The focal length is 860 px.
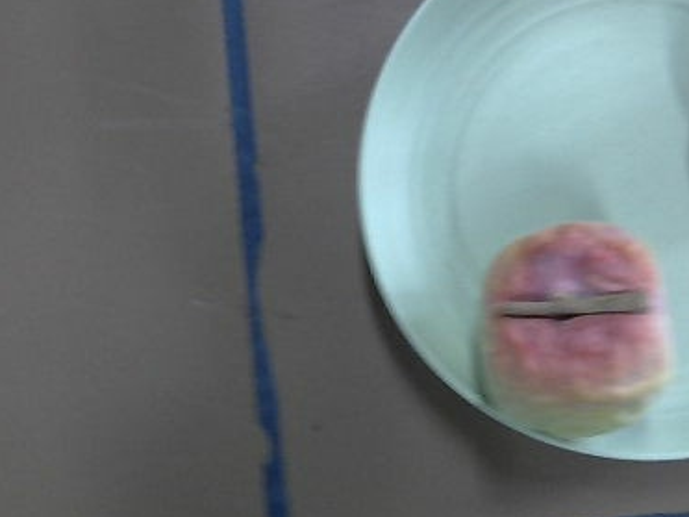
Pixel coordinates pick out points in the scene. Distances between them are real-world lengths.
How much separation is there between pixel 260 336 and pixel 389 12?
158 mm

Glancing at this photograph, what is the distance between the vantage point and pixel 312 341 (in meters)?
0.377

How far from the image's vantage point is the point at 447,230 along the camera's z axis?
0.368 m

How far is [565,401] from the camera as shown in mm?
291

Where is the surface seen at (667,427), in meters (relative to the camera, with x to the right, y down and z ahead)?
(0.127, 0.066, 0.330)

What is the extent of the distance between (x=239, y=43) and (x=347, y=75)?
0.172ft

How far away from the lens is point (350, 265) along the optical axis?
37.9 centimetres

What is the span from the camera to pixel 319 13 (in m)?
0.395

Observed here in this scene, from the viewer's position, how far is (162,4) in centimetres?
40.5

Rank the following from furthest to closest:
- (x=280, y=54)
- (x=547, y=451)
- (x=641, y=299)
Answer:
(x=280, y=54) → (x=547, y=451) → (x=641, y=299)

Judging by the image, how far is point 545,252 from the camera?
307 mm

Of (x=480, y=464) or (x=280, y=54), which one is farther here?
(x=280, y=54)

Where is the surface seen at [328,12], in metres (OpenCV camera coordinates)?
(-0.007, -0.112, 0.395)

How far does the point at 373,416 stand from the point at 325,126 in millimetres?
131

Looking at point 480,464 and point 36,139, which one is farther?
point 36,139

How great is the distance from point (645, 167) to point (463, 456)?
0.146 metres

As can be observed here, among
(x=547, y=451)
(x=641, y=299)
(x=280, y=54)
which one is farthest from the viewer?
(x=280, y=54)

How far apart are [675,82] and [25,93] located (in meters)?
0.294

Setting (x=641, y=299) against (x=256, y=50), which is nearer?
(x=641, y=299)

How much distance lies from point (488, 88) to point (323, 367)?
141 millimetres

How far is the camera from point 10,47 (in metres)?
0.412

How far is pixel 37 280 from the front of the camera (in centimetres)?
39.5

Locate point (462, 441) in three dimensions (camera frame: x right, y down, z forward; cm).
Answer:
(5.0, 7.9, 36.3)
